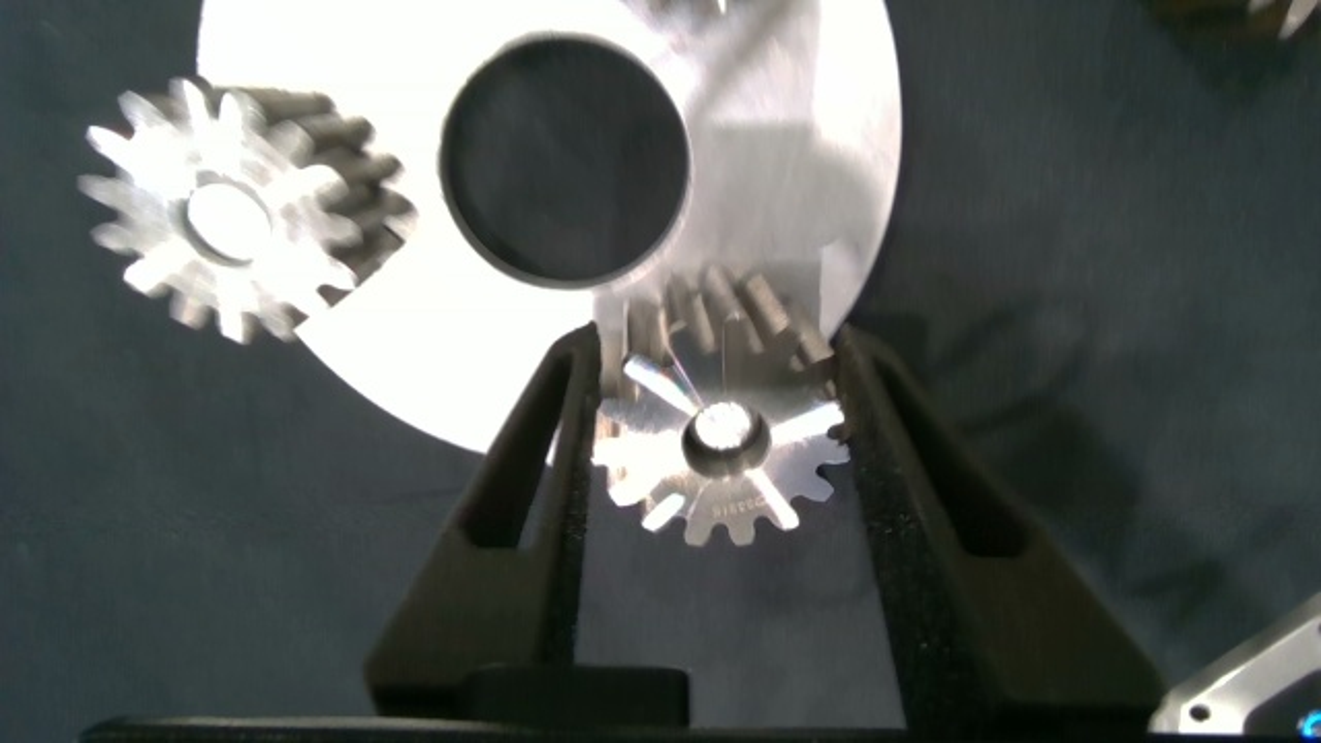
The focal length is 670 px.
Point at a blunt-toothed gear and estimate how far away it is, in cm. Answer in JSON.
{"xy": [250, 199], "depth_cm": 10.9}
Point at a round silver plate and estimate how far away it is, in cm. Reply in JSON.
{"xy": [772, 69], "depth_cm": 13.4}
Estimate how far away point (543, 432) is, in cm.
9.8
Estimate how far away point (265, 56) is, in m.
0.123
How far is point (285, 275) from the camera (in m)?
0.113
